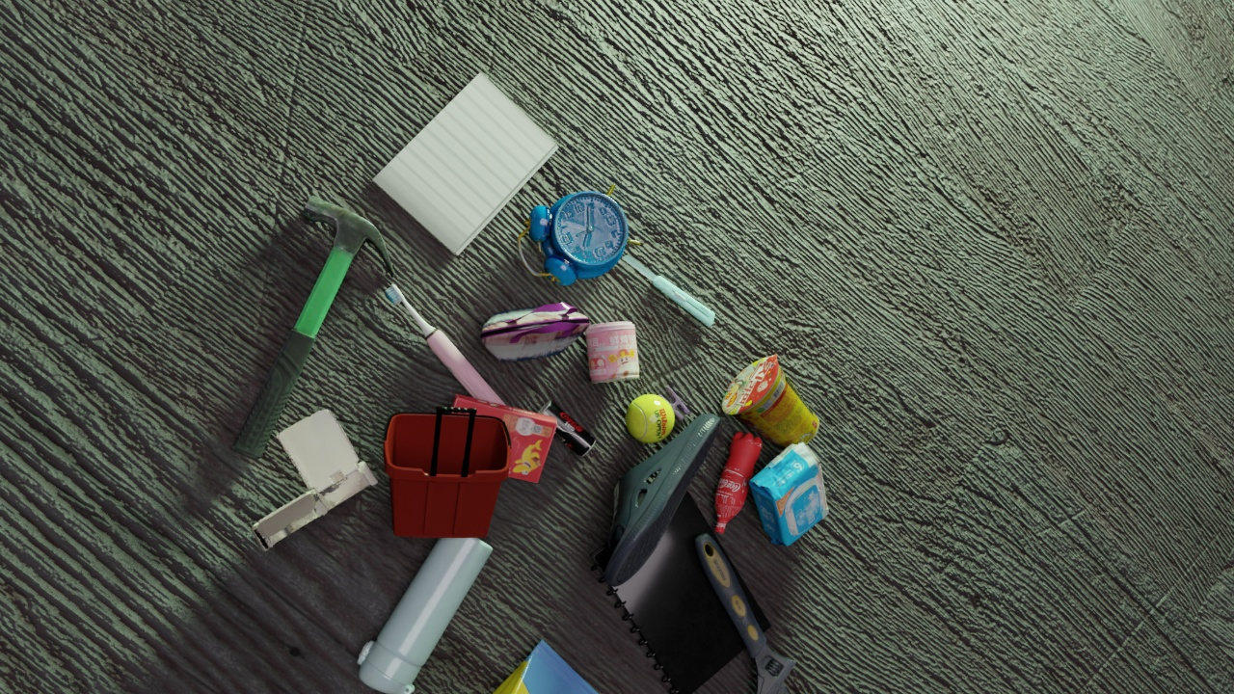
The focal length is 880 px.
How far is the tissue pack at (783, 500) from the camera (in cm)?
120.9
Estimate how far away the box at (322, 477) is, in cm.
99.2
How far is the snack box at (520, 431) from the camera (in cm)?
111.9
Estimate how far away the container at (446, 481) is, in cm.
103.0
